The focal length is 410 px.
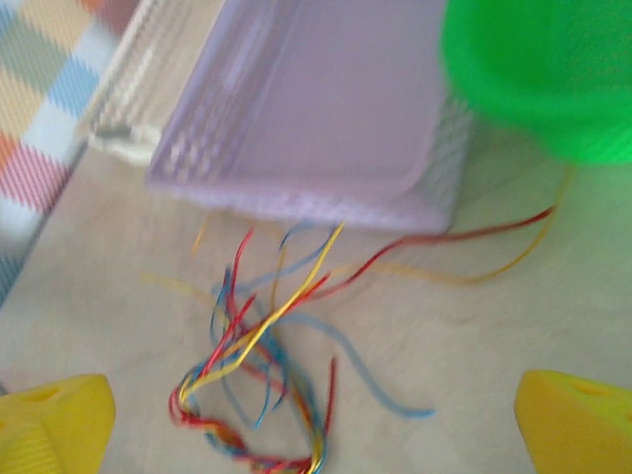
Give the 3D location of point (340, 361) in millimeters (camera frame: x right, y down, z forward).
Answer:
(17, 84, 273)

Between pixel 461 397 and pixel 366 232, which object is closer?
pixel 461 397

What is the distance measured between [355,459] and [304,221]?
0.588ft

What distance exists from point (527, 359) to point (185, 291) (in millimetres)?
294

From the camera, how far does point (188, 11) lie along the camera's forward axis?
595 millimetres

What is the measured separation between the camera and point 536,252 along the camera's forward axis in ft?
0.775

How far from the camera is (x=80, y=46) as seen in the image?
69.0 cm

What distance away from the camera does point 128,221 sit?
0.496m

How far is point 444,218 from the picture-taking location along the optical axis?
258 mm

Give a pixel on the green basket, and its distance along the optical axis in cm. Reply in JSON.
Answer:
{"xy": [548, 65], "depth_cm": 26.9}

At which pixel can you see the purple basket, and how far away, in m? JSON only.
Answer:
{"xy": [311, 106], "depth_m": 0.392}

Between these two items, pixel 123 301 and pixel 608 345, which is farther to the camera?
pixel 123 301

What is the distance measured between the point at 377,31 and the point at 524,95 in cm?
25.2

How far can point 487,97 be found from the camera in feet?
0.602

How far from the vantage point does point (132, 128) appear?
401 millimetres

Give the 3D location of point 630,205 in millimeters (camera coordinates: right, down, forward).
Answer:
(170, -17, 221)

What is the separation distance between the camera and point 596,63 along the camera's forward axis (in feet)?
0.844

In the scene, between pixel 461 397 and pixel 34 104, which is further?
pixel 34 104

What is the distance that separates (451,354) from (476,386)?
2.2 cm
